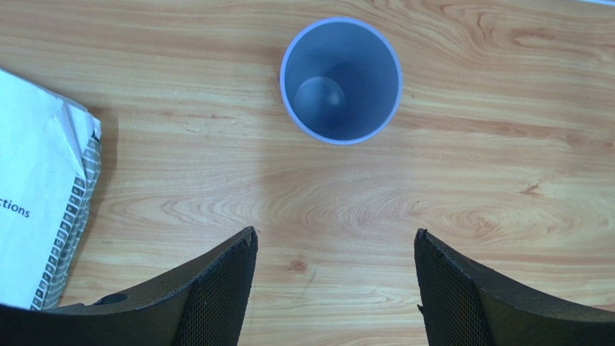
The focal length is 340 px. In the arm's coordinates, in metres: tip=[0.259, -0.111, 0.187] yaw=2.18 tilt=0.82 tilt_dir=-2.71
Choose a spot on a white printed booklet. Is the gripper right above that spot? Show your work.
White printed booklet: at (34, 196)
Going straight down, the gripper lands at: (299, 197)
Gap right in the picture: about -0.210 m
Gap up in the picture: about 0.003 m
Picture right, in the arm's axes = (cos(yaw), sin(yaw)) = (cos(2.18), sin(2.18)) = (-0.572, 0.820)
Picture up, in the arm's axes = (-sin(yaw), cos(yaw)) = (-0.820, -0.572)
Move = gap right * picture right + gap up * picture up = -0.210 * (-0.572, 0.820) + 0.003 * (-0.820, -0.572) = (0.118, -0.174) m
New position = tip + move = (0.259, -0.111) + (0.118, -0.174) = (0.377, -0.285) m
Length of the move = sqrt(0.118^2 + (-0.174)^2) = 0.210 m
Lined up (within 0.02 m)? 0.210 >= 0.02, so no
